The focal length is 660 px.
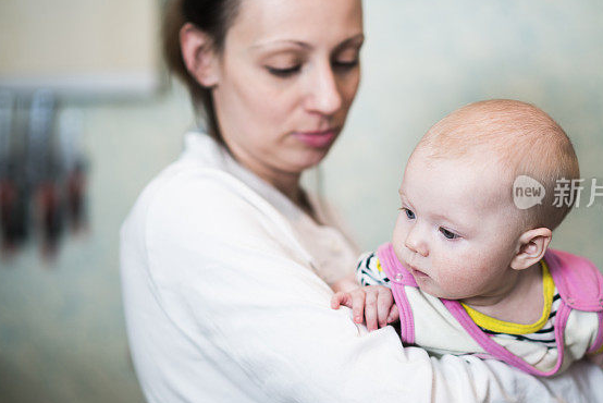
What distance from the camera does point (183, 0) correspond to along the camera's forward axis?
2.23ft

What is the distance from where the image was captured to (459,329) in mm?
498

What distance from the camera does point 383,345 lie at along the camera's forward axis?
48 centimetres

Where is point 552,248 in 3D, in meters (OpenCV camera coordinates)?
(0.20, 0.04, 0.52)

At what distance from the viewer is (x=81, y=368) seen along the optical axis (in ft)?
5.05

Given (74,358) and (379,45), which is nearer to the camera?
(379,45)

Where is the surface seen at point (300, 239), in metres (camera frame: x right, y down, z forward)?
(0.00, 0.04, 0.65)

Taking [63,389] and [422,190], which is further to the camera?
[63,389]

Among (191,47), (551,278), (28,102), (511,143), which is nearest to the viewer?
(511,143)

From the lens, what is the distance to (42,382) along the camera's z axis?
5.16 feet

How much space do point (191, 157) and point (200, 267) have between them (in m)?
0.14

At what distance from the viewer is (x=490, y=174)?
16.7 inches

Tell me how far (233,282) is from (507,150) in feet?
0.81

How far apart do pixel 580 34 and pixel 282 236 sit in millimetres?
382

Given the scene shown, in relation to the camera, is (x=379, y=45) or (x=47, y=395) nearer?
(x=379, y=45)

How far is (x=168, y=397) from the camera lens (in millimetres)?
669

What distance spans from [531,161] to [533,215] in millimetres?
39

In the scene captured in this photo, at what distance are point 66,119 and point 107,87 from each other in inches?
5.3

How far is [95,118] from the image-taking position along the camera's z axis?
149 cm

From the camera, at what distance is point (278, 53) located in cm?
56

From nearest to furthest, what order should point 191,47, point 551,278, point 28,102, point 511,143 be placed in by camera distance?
1. point 511,143
2. point 551,278
3. point 191,47
4. point 28,102

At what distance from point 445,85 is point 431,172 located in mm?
233

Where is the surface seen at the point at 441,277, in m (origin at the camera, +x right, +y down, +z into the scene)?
(0.10, 0.05, 0.46)
